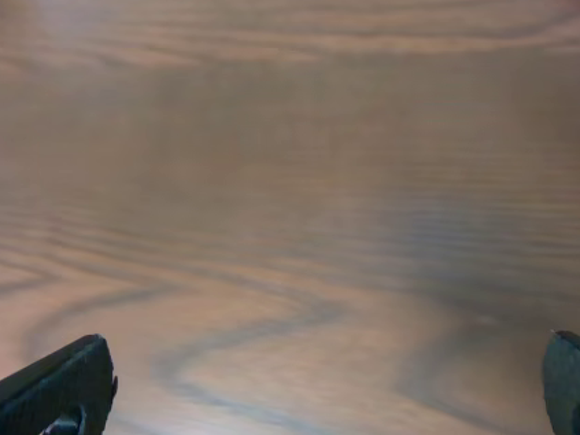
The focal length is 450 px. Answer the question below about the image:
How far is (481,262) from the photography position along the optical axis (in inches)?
9.27

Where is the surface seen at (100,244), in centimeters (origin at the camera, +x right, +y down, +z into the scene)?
(-12.6, 1.8, 30.7)

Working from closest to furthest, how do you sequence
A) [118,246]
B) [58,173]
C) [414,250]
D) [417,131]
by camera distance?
1. [414,250]
2. [417,131]
3. [118,246]
4. [58,173]

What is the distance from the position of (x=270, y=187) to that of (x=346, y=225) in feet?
0.19

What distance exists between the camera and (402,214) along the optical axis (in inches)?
10.19

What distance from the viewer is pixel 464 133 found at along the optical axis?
26.9 cm

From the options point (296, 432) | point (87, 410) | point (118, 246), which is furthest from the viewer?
point (118, 246)

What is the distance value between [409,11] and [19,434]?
33.7 cm

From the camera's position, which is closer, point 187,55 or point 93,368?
point 93,368

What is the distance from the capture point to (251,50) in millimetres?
345

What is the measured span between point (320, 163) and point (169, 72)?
6.21 inches

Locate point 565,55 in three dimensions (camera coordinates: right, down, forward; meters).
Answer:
(0.179, -0.105, 0.271)

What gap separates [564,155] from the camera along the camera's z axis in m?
0.25

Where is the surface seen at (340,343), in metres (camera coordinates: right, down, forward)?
(0.028, 0.067, 0.239)

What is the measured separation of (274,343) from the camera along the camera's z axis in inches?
9.78

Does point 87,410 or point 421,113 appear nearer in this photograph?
point 87,410

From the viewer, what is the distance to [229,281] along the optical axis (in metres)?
0.27

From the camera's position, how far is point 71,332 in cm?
28.6

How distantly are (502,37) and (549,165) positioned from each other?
0.10m

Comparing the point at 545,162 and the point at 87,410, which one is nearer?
the point at 87,410

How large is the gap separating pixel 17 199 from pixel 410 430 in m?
0.31

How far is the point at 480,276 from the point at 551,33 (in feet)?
0.58

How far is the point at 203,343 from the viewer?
10.22 inches
